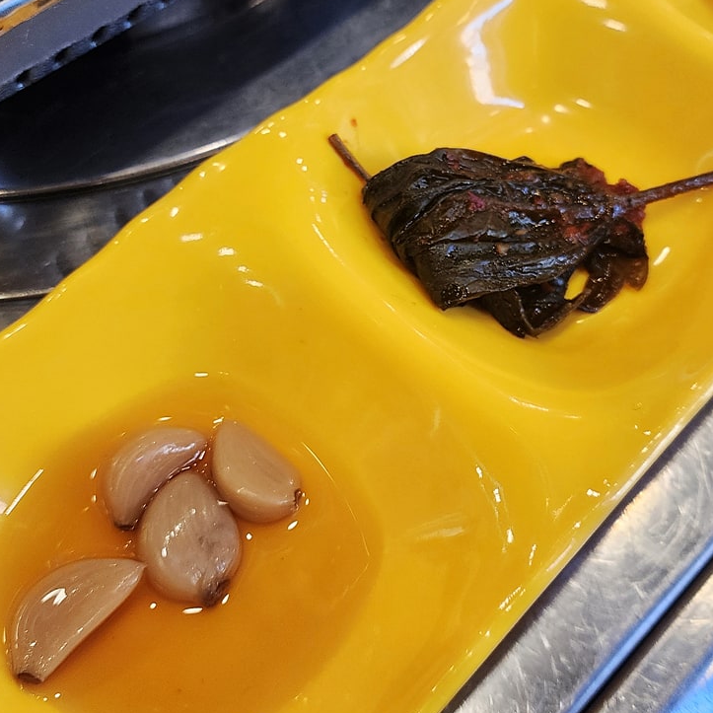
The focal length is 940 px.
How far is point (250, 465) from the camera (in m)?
0.19
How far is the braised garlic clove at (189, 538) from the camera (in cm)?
19.1
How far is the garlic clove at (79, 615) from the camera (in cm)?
18.6
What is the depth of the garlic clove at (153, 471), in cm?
19.9
